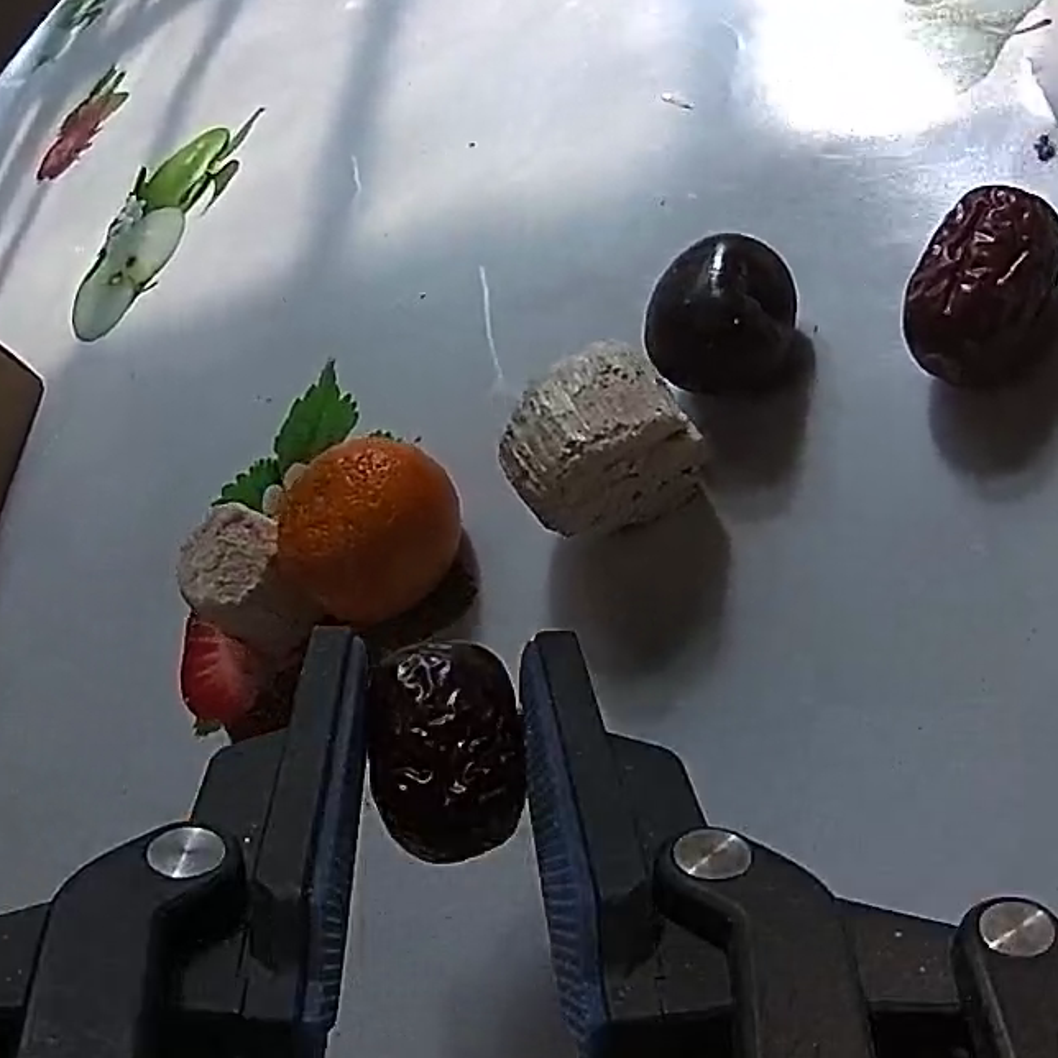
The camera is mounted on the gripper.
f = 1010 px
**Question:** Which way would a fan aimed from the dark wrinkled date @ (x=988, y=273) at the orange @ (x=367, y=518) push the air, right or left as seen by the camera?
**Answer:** left

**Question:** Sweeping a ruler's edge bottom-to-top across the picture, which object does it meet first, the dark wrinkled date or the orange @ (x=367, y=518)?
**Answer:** the orange

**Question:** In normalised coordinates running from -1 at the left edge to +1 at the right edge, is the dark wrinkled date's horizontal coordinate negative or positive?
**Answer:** positive

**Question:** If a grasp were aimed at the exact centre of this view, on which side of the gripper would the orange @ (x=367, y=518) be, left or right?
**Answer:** left

